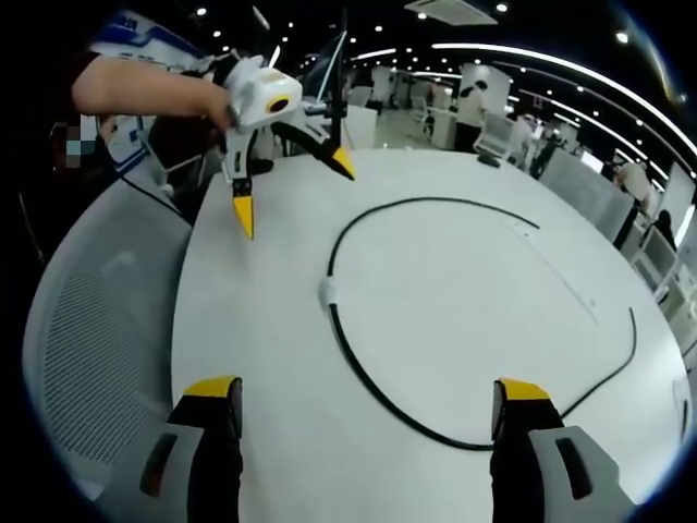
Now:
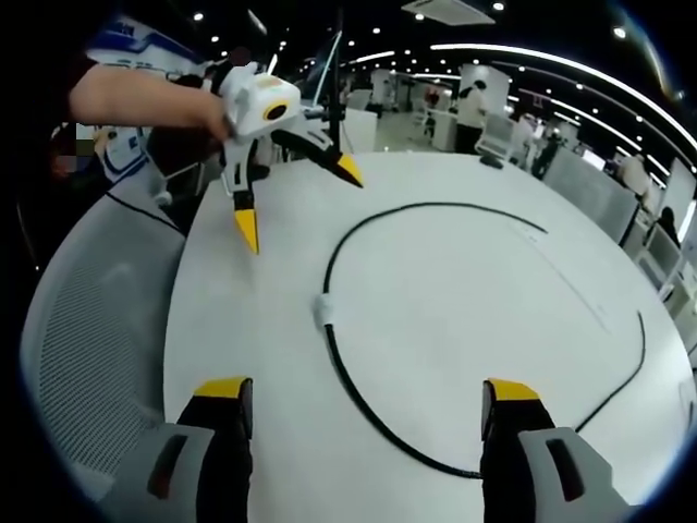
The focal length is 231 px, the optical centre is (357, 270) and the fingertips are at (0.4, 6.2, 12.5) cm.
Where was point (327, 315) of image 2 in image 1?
[332, 295]
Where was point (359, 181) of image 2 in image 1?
[351, 174]
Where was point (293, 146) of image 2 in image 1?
[291, 138]
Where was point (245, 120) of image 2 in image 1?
[248, 111]
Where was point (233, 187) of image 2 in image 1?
[233, 175]
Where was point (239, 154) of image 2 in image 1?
[239, 143]
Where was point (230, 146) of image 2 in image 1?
[231, 135]
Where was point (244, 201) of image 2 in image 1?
[242, 188]
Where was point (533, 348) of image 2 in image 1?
[526, 338]
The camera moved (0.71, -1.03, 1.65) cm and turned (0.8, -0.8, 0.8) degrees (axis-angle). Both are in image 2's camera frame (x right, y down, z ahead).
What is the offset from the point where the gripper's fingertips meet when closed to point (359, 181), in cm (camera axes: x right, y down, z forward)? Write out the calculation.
Match in image 1: (351, 174)
Lens distortion: small
Corrected for the turn = (351, 174) rotated by (-0.8, 0.8, -0.8) degrees = (353, 178)
Shift in x = 353 - 359 = -6 px, too small to triangulate
Depth: about 29.1 cm
Right of the camera: about 0.4 cm
Down from the camera: about -11.9 cm
Offset = (right, down, depth) - fingertips = (0.4, -11.9, 29.1) - (0.4, 6.2, 12.5) = (0.0, -18.1, 16.6) cm
Between the fingers? no
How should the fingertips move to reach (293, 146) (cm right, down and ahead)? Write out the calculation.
Match in image 1: (291, 138)
Lens distortion: too large to triangulate
Depth: about 25.6 cm
Right of the camera: about -8.1 cm
Down from the camera: about -15.8 cm
Offset = (right, down, depth) - fingertips = (-8.1, -15.8, 25.6) - (0.4, 6.2, 12.5) = (-8.5, -22.0, 13.1) cm
Between the fingers? no
